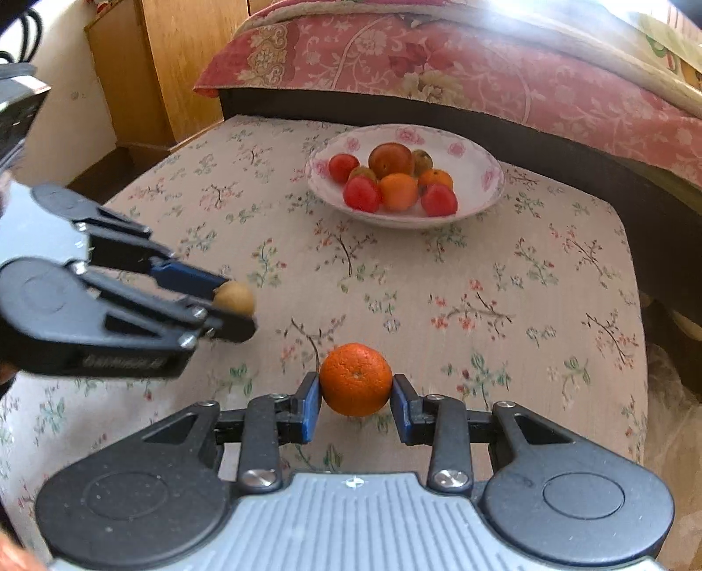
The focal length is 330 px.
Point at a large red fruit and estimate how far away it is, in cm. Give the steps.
Position in the image: (362, 195)
Edge pixels: (343, 189), (381, 197)
Span in pixels = √((381 − 343)² + (197 − 189)²) = 39 px
Actual span ≈ 3.1 cm
Distance = focal length × actual span ÷ span in pixels = 330 × 3.1 ÷ 39 = 26.2 cm
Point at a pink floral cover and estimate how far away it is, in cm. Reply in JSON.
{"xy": [400, 54], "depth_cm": 30.7}
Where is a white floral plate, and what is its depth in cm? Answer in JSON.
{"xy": [474, 169], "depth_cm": 28.9}
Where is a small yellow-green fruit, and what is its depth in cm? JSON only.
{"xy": [232, 296], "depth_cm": 18.0}
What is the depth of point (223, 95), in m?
0.442
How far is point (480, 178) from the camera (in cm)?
27.8
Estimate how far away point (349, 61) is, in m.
0.341
